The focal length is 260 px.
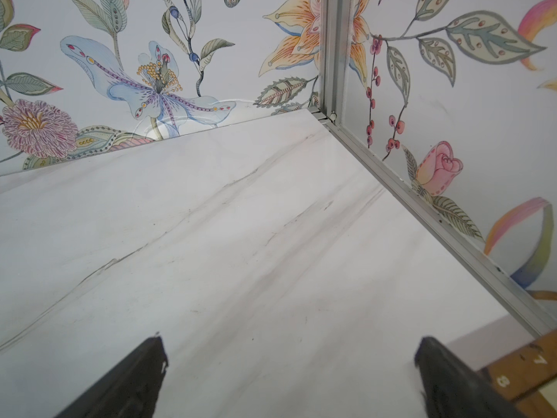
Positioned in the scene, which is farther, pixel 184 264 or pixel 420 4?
pixel 420 4

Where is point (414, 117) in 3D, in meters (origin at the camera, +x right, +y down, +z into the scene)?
(0.180, -0.113, 0.335)

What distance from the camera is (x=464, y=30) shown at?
0.247 m

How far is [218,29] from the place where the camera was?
40.2cm

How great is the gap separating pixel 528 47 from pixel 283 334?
0.943 feet

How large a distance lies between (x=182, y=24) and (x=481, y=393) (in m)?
0.479

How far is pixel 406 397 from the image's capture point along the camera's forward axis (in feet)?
0.506

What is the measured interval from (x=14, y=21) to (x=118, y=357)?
0.415 meters

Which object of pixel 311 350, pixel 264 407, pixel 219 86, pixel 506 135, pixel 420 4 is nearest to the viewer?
pixel 264 407

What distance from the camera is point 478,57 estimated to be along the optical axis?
24.1cm

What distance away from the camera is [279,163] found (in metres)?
0.341

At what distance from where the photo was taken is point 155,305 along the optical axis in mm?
212

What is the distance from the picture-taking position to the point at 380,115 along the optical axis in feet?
1.310

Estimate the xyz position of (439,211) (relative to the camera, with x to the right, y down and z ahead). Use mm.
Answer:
(207, 3, 325)

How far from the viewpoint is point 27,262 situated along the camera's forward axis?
254 millimetres

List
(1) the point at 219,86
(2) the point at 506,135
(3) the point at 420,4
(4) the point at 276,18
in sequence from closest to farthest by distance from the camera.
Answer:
(2) the point at 506,135 → (3) the point at 420,4 → (4) the point at 276,18 → (1) the point at 219,86

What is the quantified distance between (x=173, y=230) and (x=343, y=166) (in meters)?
0.210

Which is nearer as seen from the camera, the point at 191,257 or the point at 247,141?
the point at 191,257

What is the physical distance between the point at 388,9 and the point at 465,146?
20.2 cm

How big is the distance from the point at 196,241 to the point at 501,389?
0.239m

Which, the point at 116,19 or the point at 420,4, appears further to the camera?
the point at 116,19

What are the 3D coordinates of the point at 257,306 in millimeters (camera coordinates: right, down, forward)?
(-16, 71, 204)

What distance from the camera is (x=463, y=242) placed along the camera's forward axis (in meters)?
0.286
